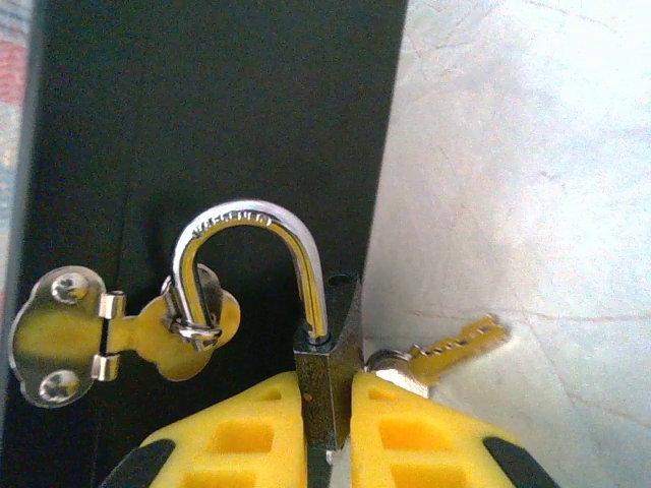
As the crow flies, the key at 453,346 to the hasp at 132,336 is 2.9 inches.
As the crow flies, the spot at pixel 154,216 to the spot at pixel 620,121 is 3.7 inches.
As the crow flies, the shackle at 249,219 to the padlock at 323,366 is 1.3 inches.
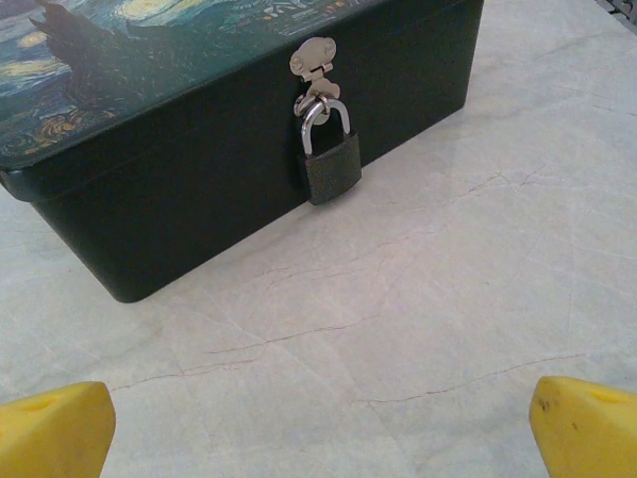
As the crow flies, the padlock at 331,163 to the black box at 191,169 is 2.6 inches.
As the crow flies, the spot at pixel 617,37 to the spot at pixel 270,398 is 13.5 inches.
As the crow flies, the spot at pixel 137,82 to the spot at pixel 149,132 is 0.9 inches.
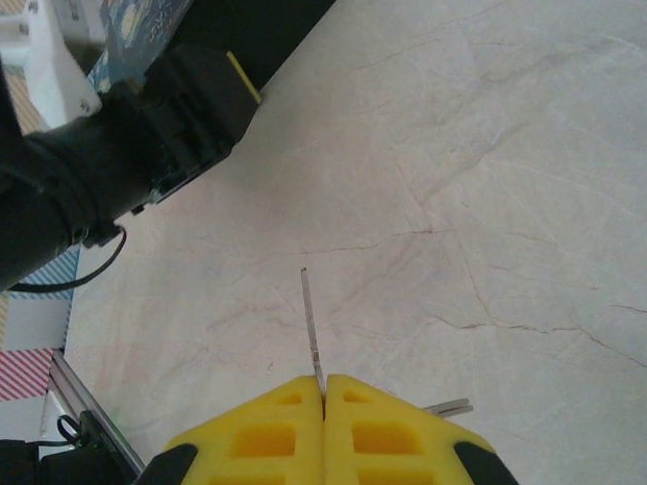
As the crow flies, the spot at pixel 533,276 to the spot at pixel 645,210 is 1.9 inches.
As the crow flies, the spot at pixel 578,251 to the spot at pixel 401,272 is 3.5 inches.
As the crow flies, the spot at pixel 585,378 to the spot at pixel 77,120 is 10.7 inches.
